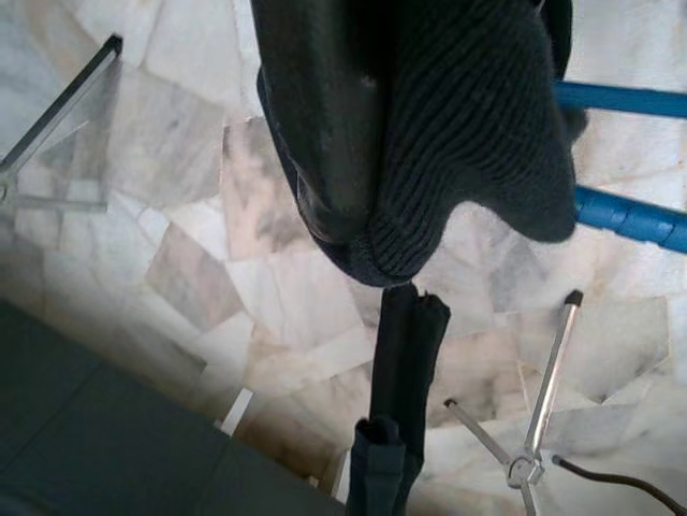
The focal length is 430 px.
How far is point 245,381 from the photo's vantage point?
4.232 ft

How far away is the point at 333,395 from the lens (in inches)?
48.26

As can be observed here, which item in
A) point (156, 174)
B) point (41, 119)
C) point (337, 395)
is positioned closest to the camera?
point (41, 119)

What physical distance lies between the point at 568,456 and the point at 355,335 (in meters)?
0.664

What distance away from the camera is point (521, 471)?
2.545ft

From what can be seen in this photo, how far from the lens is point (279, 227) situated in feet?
3.168

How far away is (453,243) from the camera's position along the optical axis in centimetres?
88.3

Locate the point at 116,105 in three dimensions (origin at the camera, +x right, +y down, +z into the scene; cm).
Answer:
(-48.0, -34.0, 90.2)

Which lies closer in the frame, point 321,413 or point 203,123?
point 203,123

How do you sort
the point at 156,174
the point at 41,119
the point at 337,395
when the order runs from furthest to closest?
the point at 337,395
the point at 156,174
the point at 41,119

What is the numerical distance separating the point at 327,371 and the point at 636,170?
84.4cm

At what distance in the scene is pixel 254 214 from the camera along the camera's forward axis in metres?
0.961

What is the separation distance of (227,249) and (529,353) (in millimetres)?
754

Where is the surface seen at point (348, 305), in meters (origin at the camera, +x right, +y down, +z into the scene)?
(0.015, 0.097, 1.038)

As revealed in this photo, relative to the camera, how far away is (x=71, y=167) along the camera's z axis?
3.337ft

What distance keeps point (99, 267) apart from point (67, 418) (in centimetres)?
43.0

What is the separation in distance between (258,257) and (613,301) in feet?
2.565

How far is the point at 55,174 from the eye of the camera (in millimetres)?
1041

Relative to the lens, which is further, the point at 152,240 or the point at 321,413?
the point at 321,413

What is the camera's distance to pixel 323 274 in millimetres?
1007

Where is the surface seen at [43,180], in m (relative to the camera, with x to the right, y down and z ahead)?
(-0.747, -0.214, 1.058)

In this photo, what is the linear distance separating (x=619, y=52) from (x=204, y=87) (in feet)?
2.365
